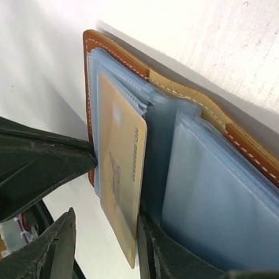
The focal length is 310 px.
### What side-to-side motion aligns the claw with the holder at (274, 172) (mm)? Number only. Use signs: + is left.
-49

